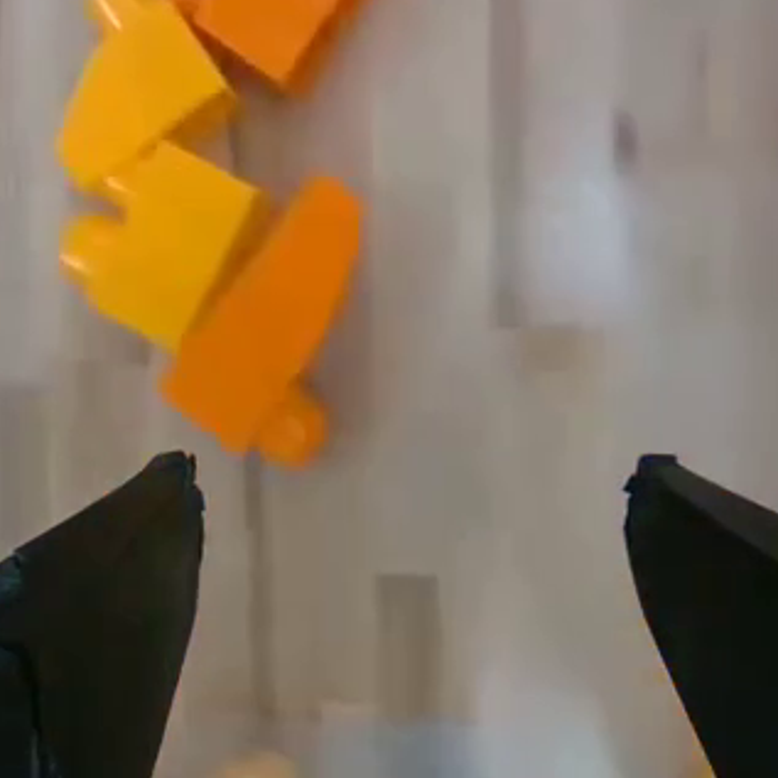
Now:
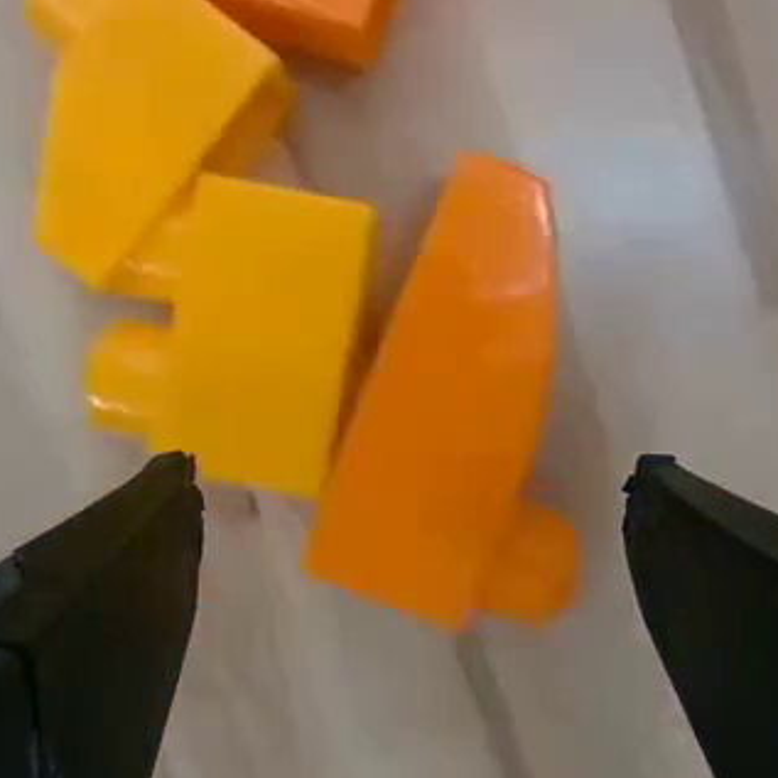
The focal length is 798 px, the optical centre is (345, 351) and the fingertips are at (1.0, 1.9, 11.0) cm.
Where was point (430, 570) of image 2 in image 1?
[230, 411]
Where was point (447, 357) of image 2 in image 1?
[274, 291]
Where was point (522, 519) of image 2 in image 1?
[294, 400]
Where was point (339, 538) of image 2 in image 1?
[185, 380]
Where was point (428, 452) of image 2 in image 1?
[247, 344]
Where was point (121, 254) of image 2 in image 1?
[103, 172]
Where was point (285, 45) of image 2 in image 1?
[239, 74]
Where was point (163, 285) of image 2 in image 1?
[123, 198]
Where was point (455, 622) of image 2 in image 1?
[241, 448]
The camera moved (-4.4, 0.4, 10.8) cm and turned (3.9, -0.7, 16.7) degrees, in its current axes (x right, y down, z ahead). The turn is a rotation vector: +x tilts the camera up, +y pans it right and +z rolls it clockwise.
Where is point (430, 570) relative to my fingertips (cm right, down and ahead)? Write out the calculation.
Same point in image 1: (230, 411)
Lens distortion: small
Corrected for the turn = (230, 411) rotated by (-3.9, 0.7, -16.7) degrees = (269, 495)
Disparity in x = 269 - 430 = -161 px
Pixels from centre = 269 - 345 = -76 px
Depth = (focal length · move right - pixels from centre · move ahead) / disparity = (798 · (-4.4) - (-76) · 10.8) / (-161) = (-3511.2 - (-820.8)) / (-161) = -2690.4 / (-161) = 16.7 cm
Right of the camera = (x - centre x) · depth / focal length = (430 - 345) · 16.7 / 798 = 1.8 cm
Down from the camera = (y - centre y) · depth / focal length = (570 - 351) · 16.7 / 798 = 4.6 cm
From the fingertips = (right, down, depth) - fingertips = (1.8, 4.6, 16.7) - (1.0, 1.9, 11.0) = (0.8, 2.7, 5.7) cm
Between the fingers? no
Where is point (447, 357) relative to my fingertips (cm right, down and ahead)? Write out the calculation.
Same point in image 1: (274, 291)
Lens distortion: small
Corrected for the turn = (274, 291) rotated by (-3.9, 0.7, -16.7) degrees = (277, 366)
Disparity in x = 277 - 447 = -170 px
Pixels from centre = 277 - 345 = -68 px
Depth = (focal length · move right - pixels from centre · move ahead) / disparity = (798 · (-4.4) - (-68) · 10.8) / (-170) = (-3511.2 - (-734.4)) / (-170) = -2776.8 / (-170) = 16.3 cm
Right of the camera = (x - centre x) · depth / focal length = (447 - 345) · 16.3 / 798 = 2.1 cm
Down from the camera = (y - centre y) · depth / focal length = (357 - 351) · 16.3 / 798 = 0.1 cm
From the fingertips = (right, down, depth) - fingertips = (2.1, 0.1, 16.3) - (1.0, 1.9, 11.0) = (1.1, -1.8, 5.3) cm
Between the fingers? no
